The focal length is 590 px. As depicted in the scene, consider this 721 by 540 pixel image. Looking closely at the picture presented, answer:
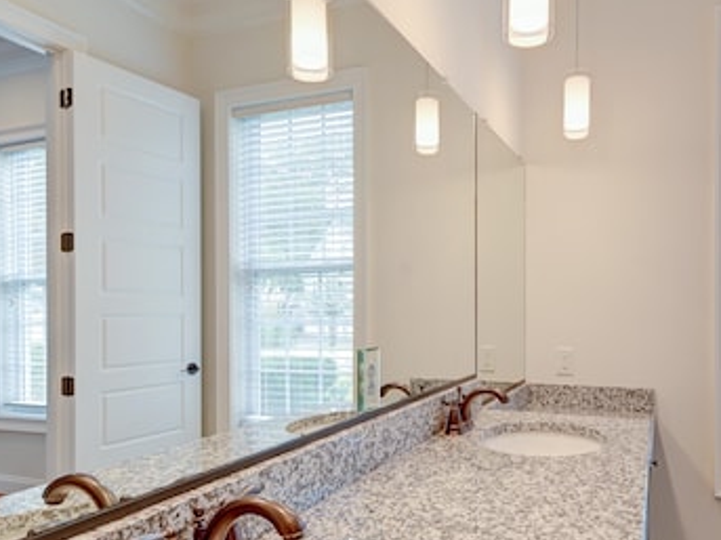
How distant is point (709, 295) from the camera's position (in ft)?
7.16

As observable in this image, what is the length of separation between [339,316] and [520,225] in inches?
55.0

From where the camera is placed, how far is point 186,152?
1079 millimetres

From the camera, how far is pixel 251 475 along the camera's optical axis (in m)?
1.00

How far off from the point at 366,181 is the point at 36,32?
819 mm

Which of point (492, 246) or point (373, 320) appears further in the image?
point (492, 246)

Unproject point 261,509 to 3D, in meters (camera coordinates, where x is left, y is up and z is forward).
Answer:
(0.12, -0.31, 0.76)

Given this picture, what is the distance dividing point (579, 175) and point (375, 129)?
1321 mm

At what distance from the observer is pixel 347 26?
139 centimetres

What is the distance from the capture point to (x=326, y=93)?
1357mm

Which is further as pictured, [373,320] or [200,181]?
[373,320]

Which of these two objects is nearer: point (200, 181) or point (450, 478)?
point (200, 181)

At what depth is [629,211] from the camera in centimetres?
236

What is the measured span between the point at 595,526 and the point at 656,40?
2121 millimetres

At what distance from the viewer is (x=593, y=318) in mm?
2418

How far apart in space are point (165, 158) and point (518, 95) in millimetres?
1999

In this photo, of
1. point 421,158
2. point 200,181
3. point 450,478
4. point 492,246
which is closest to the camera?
point 200,181

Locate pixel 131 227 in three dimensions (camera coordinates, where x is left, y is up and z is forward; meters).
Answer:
(0.34, 0.06, 0.97)

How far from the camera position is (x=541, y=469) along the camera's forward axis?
55.3 inches

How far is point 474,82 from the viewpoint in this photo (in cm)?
215

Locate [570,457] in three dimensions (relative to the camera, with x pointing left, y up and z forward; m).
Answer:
(-0.59, -0.52, 1.54)

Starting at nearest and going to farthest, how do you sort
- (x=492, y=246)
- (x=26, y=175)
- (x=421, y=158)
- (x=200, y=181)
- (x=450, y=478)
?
(x=26, y=175), (x=200, y=181), (x=450, y=478), (x=421, y=158), (x=492, y=246)

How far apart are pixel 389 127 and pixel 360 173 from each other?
197 mm
